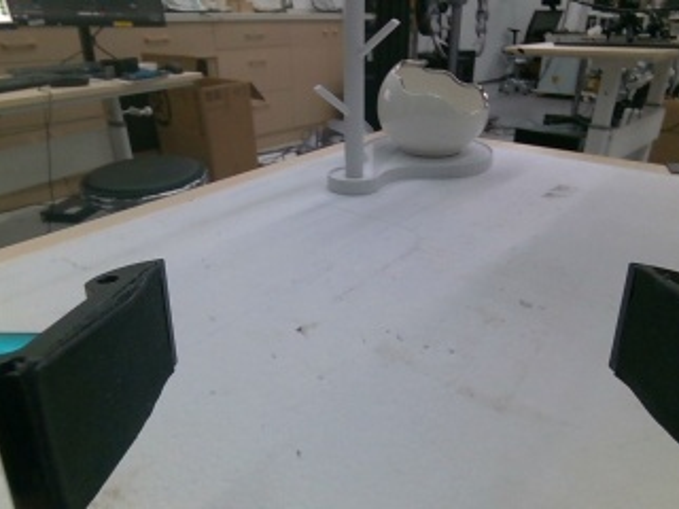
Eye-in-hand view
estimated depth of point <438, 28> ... 343 cm
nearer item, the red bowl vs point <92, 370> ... Red bowl not visible
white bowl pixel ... <431, 109>
